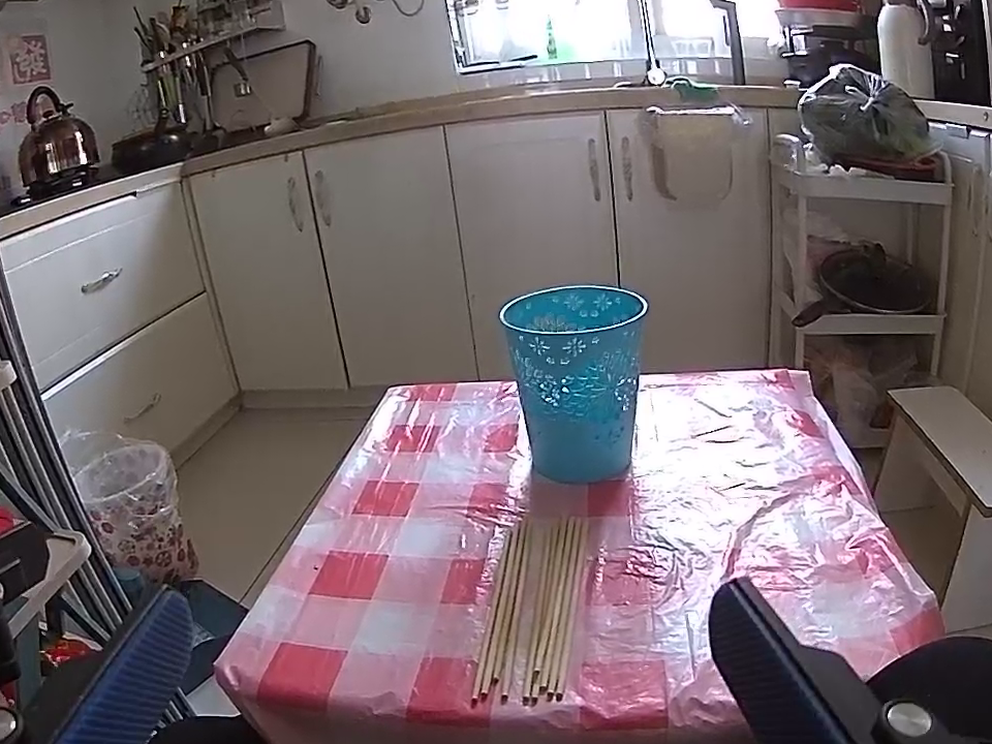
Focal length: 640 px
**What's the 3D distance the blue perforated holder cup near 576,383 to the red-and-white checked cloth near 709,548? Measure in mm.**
Roughly 179 mm.

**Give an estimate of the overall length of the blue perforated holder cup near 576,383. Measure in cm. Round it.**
Estimated 20 cm.

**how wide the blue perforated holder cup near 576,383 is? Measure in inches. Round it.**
Around 4 in across.

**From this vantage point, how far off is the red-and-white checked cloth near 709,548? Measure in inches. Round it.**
The red-and-white checked cloth near 709,548 sits about 19 in away.

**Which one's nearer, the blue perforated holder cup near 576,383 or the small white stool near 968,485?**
Closer: the blue perforated holder cup

